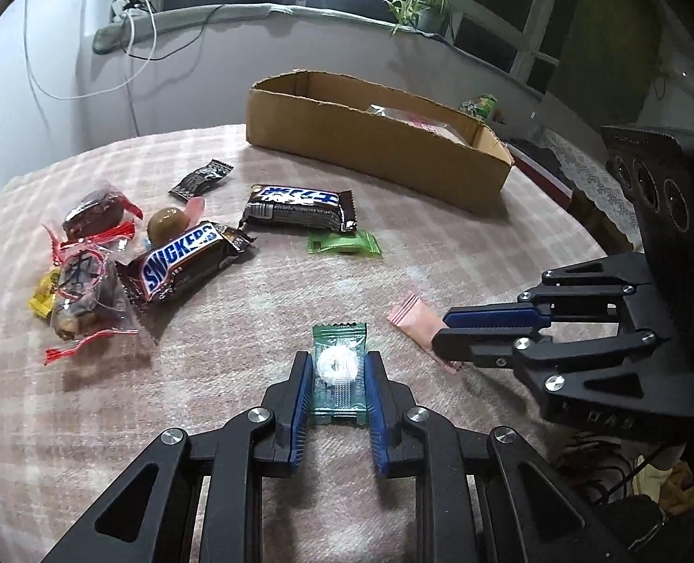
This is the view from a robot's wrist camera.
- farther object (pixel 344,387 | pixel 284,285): pixel 284,285
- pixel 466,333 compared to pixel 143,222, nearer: pixel 466,333
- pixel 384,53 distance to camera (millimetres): 593
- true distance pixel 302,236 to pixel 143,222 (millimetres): 118
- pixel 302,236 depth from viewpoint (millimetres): 184
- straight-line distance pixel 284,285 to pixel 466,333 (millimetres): 97
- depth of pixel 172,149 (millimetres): 235
